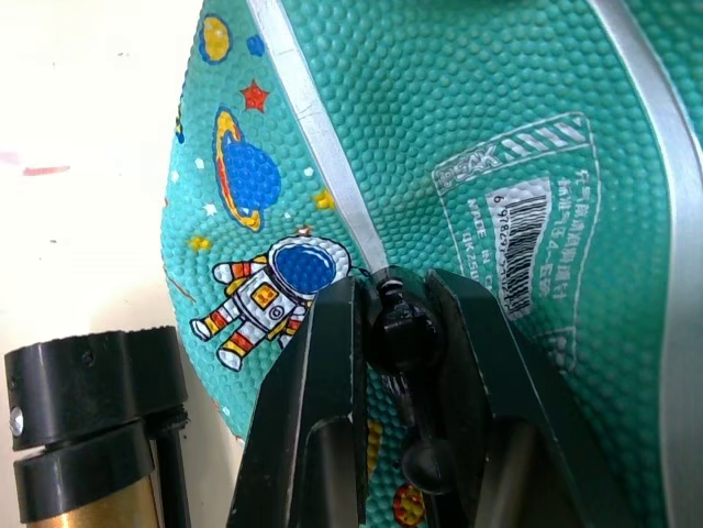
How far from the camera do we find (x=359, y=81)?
3.32 inches

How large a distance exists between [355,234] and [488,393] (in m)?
0.05

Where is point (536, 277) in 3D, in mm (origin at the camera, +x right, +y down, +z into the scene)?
(37, 4, 86)

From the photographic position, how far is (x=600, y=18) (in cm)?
7.1

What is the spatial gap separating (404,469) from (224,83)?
86 mm

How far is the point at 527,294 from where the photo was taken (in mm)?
87

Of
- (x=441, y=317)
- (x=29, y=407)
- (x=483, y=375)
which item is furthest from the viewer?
(x=29, y=407)

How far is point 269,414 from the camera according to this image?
0.06m

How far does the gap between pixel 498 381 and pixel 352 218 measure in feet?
0.16

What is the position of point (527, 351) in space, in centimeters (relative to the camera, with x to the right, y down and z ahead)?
(2.8, 1.5, 6.9)

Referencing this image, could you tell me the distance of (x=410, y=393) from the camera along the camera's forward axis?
0.283ft

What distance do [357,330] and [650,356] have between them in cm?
4.7

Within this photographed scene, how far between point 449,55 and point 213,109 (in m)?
0.05

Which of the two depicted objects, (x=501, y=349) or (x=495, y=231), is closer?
(x=501, y=349)

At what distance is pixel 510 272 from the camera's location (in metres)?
0.09

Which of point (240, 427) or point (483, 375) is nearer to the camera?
point (483, 375)

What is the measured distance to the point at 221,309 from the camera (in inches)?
3.97

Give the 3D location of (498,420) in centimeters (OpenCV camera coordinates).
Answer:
(2.0, 2.2, 5.8)

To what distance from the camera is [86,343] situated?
4.44 inches

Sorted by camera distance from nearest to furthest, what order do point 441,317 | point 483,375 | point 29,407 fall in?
point 483,375 → point 441,317 → point 29,407

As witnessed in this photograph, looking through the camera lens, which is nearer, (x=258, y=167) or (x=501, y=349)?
(x=501, y=349)

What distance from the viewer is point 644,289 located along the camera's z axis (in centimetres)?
6.8

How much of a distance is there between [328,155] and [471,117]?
3.0 centimetres
